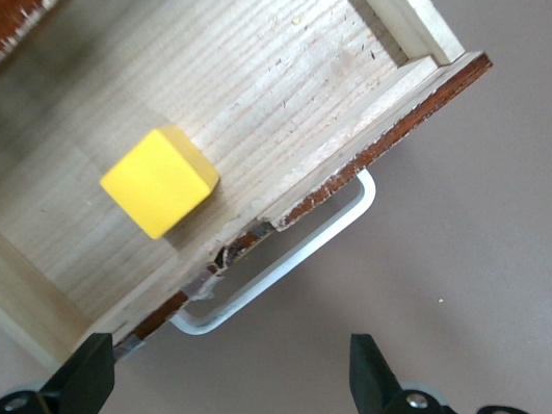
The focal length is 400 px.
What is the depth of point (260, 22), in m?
0.262
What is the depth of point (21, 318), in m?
0.255
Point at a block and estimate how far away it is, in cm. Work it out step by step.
Position in the image: (159, 182)
Endpoints: (127, 212), (196, 148)
Span in pixels = √((196 - 127)² + (212 - 148)²) = 94 px
Physical span ≈ 6.1 cm
Distance = focal length × physical span / span in pixels = 400 × 6.1 / 94 = 26.0 cm
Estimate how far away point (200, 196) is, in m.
0.240
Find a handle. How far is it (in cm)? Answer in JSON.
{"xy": [287, 261], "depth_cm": 27.0}
